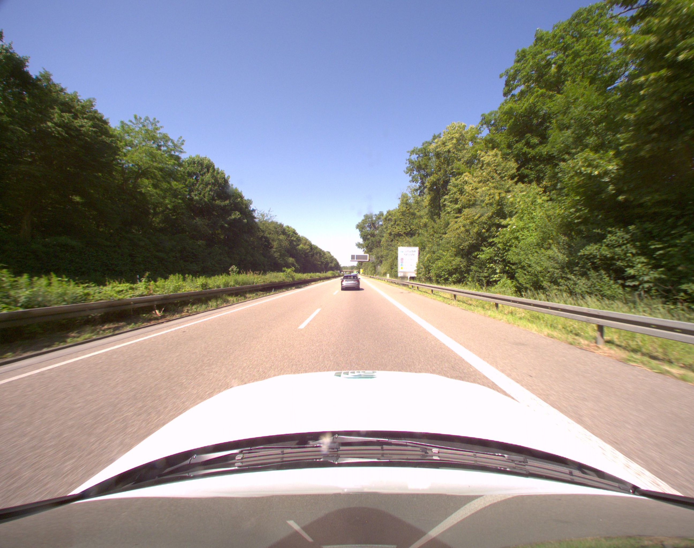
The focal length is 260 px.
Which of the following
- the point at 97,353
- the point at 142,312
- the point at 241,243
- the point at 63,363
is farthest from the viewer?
the point at 241,243

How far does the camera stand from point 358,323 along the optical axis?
7793 mm

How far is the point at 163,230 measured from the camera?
40.7 metres

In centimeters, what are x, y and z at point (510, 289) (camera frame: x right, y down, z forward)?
(755, 82, 1238)

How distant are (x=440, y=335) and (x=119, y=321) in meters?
9.01

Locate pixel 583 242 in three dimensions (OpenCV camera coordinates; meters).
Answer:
(7.63, -0.98, 8.54)

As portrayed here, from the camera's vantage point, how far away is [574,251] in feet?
30.2

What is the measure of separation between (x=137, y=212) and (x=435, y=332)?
40493 mm

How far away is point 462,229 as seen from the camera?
16.2 metres

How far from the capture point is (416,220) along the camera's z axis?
5507 centimetres

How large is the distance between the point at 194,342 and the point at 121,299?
3.57 metres

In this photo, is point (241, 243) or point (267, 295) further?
point (241, 243)

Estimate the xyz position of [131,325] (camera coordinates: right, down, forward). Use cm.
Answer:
(-616, 147, 727)

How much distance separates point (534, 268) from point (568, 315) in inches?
224

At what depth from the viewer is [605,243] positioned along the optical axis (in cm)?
790

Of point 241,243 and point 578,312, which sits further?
point 241,243

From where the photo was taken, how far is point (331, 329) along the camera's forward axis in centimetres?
704

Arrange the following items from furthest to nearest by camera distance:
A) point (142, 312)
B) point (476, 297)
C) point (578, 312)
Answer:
point (476, 297) → point (142, 312) → point (578, 312)

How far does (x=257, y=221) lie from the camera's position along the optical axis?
7691cm

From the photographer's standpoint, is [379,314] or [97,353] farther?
[379,314]

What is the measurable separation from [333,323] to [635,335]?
6827 millimetres

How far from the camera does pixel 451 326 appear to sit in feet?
23.6

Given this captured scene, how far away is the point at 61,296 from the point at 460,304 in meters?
13.5
